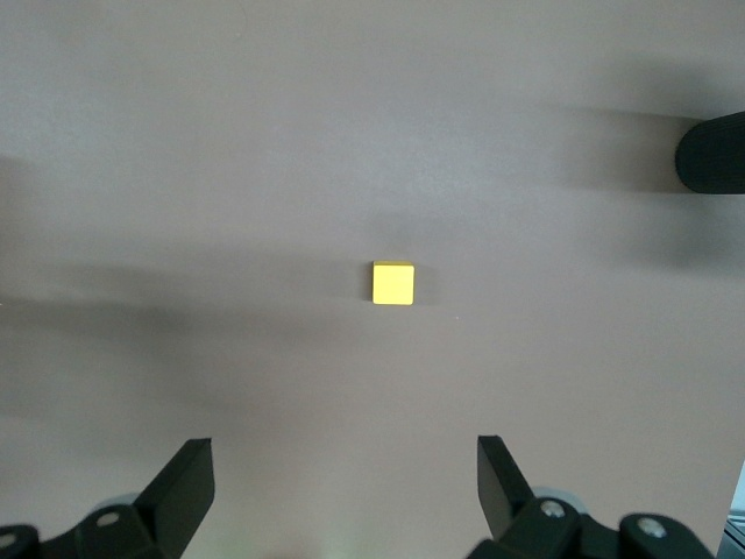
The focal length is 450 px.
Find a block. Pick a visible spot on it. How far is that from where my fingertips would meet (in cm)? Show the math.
Where the fingertips would meet: at (345, 445), depth ≈ 16.4 cm
Block: at (392, 284), depth ≈ 56.7 cm
Forward = object depth - fingertip depth = 56.7 - 16.4 = 40.3 cm
Right of the fingertips ≈ 3.3 cm
Down from the fingertips ≈ -5.5 cm
Total distance = sqrt(forward^2 + right^2 + down^2) = sqrt(40.3^2 + 3.3^2 + (-5.5)^2) = 40.8 cm
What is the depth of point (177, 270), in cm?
59.5
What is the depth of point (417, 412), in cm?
64.2
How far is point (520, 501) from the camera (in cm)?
11.4
